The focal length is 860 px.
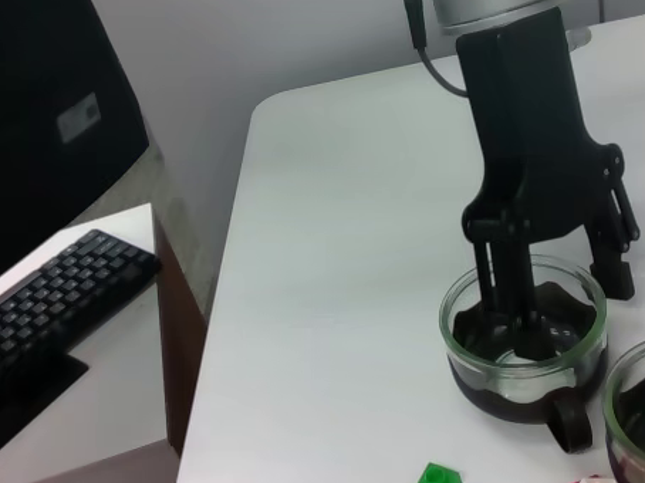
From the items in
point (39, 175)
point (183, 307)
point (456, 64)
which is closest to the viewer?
point (456, 64)

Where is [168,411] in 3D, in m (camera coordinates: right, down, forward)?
(-0.134, 0.148, 0.759)

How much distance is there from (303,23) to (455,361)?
15.57 inches

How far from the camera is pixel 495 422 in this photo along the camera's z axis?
40.7 cm

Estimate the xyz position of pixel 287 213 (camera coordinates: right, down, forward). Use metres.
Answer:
(-0.024, -0.019, 0.582)

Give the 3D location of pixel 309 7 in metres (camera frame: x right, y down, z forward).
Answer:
(-0.011, -0.190, 0.697)

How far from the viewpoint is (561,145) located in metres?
0.36

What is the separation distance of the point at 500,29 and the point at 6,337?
647 millimetres

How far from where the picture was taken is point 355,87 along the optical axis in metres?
0.69

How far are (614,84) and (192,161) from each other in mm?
384

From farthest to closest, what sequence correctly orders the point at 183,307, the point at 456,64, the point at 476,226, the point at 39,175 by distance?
1. the point at 183,307
2. the point at 39,175
3. the point at 456,64
4. the point at 476,226

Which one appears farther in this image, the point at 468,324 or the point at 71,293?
the point at 71,293

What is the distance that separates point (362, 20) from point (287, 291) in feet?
0.94

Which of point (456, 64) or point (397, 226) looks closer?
point (397, 226)

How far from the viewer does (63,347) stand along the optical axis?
83.3 centimetres

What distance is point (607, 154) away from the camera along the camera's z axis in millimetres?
373

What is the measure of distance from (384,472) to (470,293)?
3.72 inches

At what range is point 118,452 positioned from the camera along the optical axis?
2.395 feet

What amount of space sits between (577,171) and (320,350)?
0.18 m

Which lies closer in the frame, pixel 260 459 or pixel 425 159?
pixel 260 459

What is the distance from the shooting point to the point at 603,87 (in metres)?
0.60

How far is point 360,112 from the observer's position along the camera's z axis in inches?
25.87

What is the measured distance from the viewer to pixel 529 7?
33.3 centimetres
